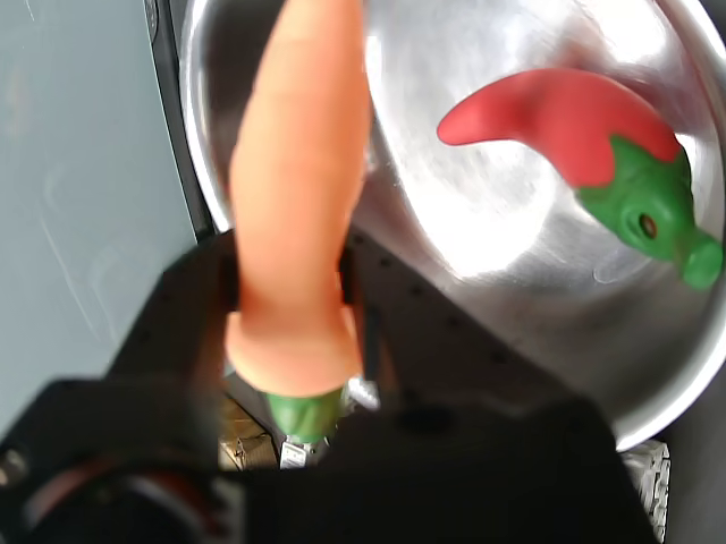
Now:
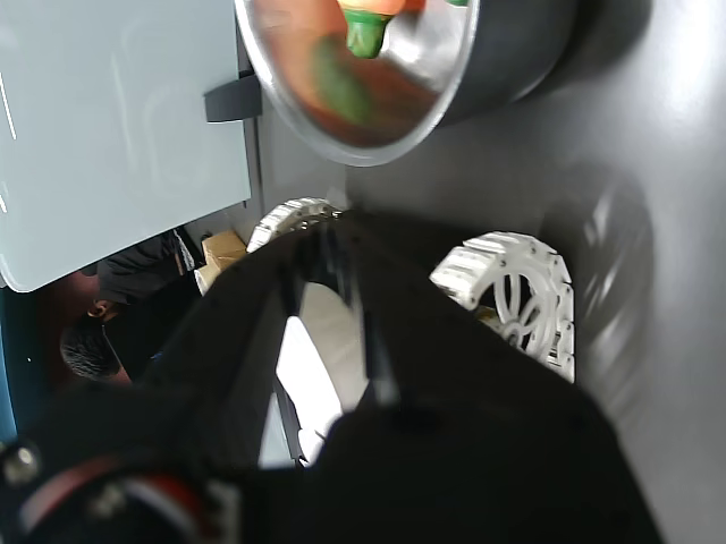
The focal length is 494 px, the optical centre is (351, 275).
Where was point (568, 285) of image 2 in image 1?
[666, 459]
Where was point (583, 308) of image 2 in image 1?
[678, 473]
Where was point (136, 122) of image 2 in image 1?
[95, 321]
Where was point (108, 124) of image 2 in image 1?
[63, 329]
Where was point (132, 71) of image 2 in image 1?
[74, 262]
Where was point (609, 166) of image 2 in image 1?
hidden
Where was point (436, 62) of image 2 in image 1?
[505, 251]
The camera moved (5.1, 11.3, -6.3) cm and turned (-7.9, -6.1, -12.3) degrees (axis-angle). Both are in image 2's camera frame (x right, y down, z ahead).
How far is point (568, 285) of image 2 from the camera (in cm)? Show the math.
Same point in image 1: (666, 459)
Lens distortion: too large to triangulate
Estimated depth ≈ 27.7 cm
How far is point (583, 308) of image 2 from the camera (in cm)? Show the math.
Same point in image 1: (678, 473)
Lens distortion: too large to triangulate
Estimated depth ≈ 27.6 cm
